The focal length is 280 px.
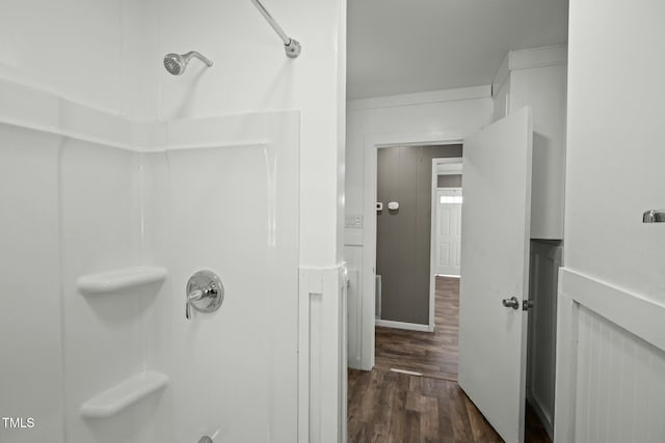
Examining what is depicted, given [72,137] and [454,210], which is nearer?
[72,137]

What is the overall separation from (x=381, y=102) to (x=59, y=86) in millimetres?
2191

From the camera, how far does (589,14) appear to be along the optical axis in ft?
2.58

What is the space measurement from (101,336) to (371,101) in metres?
2.48

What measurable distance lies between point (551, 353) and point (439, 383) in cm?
89

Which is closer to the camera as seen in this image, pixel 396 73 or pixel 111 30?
pixel 111 30

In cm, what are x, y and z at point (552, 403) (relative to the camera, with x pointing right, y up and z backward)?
(138, -114, -174)

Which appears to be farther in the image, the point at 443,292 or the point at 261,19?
the point at 443,292

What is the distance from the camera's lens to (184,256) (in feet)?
3.70

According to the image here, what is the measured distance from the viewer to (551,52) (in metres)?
1.74

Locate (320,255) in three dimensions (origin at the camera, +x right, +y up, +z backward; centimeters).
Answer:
(-4, -12, -99)

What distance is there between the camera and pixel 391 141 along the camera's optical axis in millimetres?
2488

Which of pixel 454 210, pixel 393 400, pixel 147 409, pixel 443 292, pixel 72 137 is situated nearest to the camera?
pixel 72 137

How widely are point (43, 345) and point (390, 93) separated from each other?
2.62 m

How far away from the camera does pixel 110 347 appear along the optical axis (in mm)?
1049

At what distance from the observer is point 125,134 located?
112 centimetres

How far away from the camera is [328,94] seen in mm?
973

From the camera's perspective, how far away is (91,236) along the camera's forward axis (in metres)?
1.00

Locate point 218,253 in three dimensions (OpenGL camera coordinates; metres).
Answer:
(-0.44, -0.13, -1.08)

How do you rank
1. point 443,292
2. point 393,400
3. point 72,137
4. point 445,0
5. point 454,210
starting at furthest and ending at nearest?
point 454,210 > point 443,292 > point 393,400 > point 445,0 > point 72,137

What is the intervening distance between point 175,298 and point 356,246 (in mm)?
1714

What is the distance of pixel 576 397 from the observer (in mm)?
830

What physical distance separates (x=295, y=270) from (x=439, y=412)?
174cm
